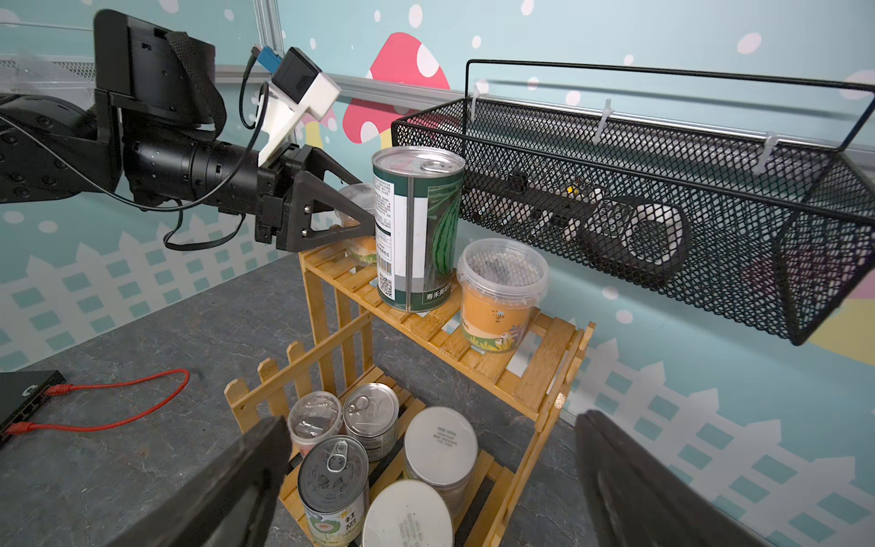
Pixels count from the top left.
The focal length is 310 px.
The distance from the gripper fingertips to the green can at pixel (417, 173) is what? approx. 0.168 m
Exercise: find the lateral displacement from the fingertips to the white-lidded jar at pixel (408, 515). left by 0.023 m
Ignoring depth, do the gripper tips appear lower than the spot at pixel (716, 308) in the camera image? yes
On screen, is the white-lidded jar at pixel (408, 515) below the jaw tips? yes
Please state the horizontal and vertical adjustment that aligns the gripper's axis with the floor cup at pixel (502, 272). right by 0.053 m, then down by 0.021 m
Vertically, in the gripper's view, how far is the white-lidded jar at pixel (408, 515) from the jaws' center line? down by 0.245 m
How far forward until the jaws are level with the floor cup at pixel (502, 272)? approx. 0.144 m
